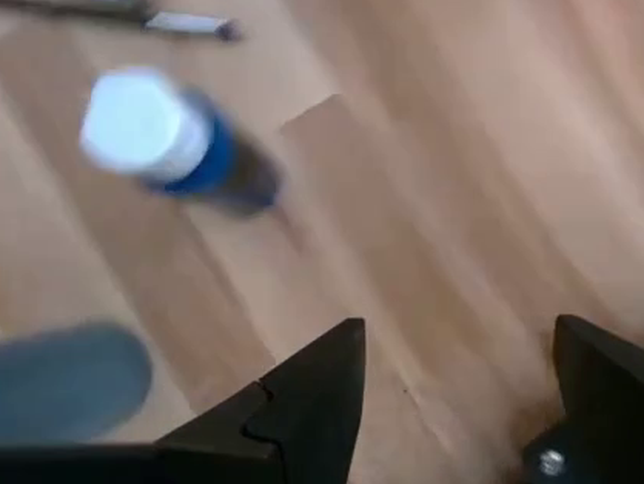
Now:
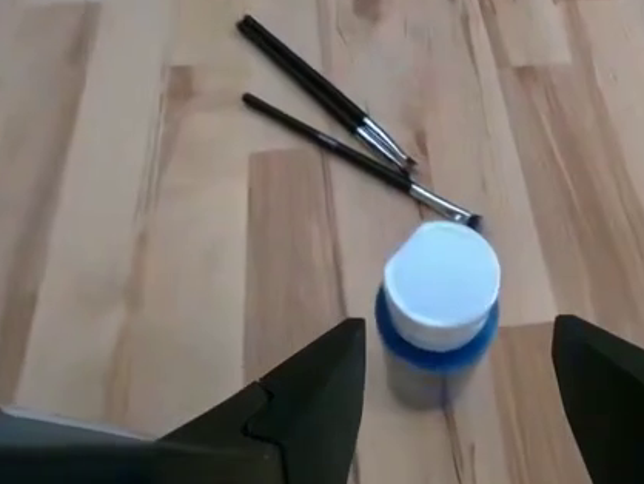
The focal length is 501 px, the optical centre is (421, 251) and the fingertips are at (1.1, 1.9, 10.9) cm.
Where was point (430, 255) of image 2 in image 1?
[117, 108]
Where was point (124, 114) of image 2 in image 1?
out of view
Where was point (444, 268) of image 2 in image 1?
[133, 115]
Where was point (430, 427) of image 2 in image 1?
[265, 225]
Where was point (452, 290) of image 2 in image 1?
[147, 130]
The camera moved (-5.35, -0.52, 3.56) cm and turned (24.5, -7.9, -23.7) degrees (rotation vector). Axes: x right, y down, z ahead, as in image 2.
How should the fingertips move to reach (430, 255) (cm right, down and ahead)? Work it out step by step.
Match in image 1: (117, 108)
Lens distortion: small
Without the rotation = (117, 108) rotated by (-24.5, 7.9, 23.7) degrees = (250, 240)
Parallax in x = 250 − 430 = -180 px
Pixels from centre = 250 − 421 = -171 px
Depth = (focal length × move right − pixels from centre × move ahead) ÷ parallax = (501 × (-5.35) − (-171) × 3.56) ÷ (-180) = (-2680.35 − (-608.76)) ÷ (-180) = -2071.59 ÷ (-180) = 11.5 cm
Right of the camera = (x − centre x) × depth ÷ focal length = (430 − 421) × 11.5 ÷ 501 = 0.2 cm
Down from the camera = (y − centre y) × depth ÷ focal length = (255 − 251) × 11.5 ÷ 501 = 0.1 cm
From the fingertips = (right, down, depth) − fingertips = (0.2, 0.1, 11.5) − (1.1, 1.9, 10.9) = (-0.9, -1.8, 0.6) cm
Is that point where the fingertips would close? maybe
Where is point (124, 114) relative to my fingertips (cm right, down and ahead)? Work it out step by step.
Match in image 1: out of view, so can't triangulate
Depth ≈ 25.7 cm
Right of the camera ≈ -15.5 cm
Down from the camera ≈ -7.1 cm
From the fingertips = (right, down, depth) − fingertips = (-15.5, -7.1, 25.7) − (1.1, 1.9, 10.9) = (-16.6, -9.0, 14.8) cm
Is that point where the fingertips would close? no
